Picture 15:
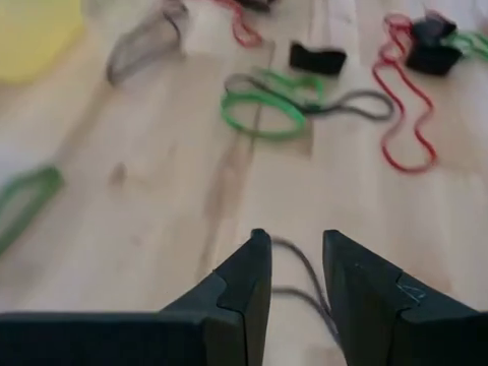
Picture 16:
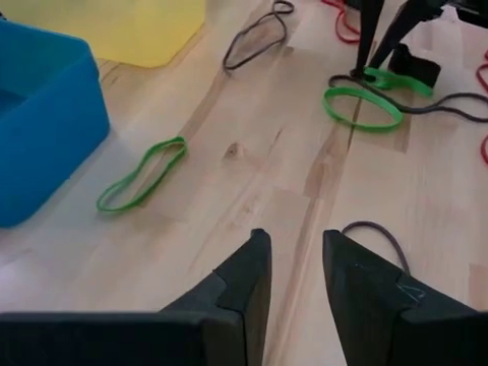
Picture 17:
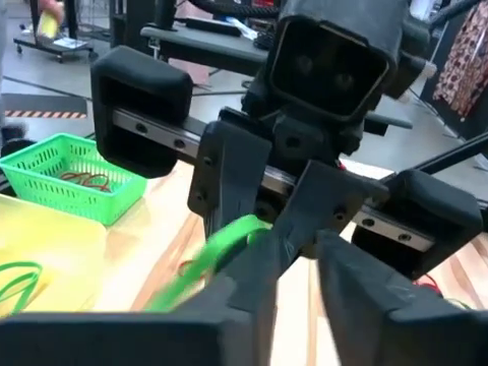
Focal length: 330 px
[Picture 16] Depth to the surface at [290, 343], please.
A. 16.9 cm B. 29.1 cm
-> A
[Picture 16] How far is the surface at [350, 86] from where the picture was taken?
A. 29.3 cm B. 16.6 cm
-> A
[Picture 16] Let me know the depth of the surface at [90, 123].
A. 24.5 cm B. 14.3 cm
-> A
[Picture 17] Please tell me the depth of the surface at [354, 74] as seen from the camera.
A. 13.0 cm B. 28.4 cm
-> A
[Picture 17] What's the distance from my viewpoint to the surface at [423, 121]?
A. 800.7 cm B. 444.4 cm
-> B
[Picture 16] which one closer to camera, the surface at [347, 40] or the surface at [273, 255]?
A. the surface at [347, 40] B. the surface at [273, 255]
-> B
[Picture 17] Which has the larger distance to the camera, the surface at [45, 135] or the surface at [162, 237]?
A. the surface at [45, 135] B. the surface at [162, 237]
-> A
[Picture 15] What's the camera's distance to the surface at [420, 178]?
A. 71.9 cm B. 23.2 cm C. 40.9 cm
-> B
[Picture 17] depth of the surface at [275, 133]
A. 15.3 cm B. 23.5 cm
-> A
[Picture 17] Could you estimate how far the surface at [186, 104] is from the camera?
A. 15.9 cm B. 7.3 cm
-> A
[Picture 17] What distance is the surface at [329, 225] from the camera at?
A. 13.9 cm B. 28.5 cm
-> A
